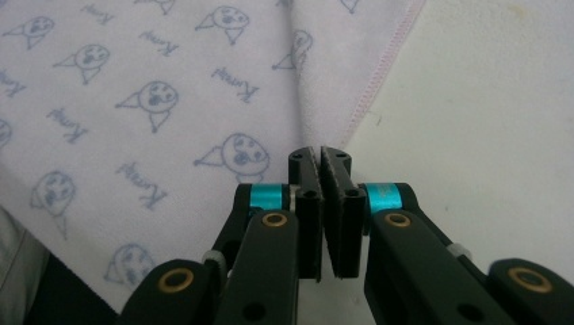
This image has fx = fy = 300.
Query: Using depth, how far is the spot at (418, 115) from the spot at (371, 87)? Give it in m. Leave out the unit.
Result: 0.025
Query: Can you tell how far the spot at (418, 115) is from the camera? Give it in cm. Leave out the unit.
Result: 12.6
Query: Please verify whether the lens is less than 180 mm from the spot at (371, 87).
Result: yes
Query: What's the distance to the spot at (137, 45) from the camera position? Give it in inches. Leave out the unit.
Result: 6.5
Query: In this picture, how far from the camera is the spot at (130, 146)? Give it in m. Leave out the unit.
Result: 0.124
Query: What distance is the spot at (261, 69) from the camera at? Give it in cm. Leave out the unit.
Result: 14.5
